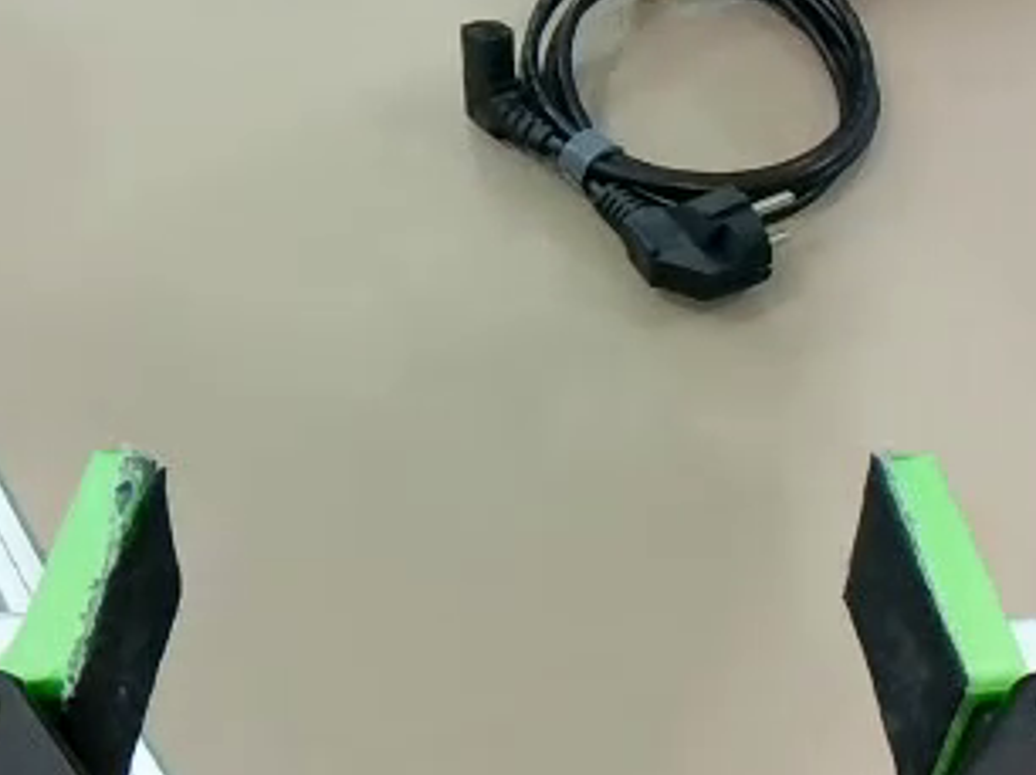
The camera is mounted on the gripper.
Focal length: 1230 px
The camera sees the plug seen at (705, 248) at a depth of 40.7 centimeters.
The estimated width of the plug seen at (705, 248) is 3.2 centimeters.
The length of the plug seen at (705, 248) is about 4.8 centimeters.
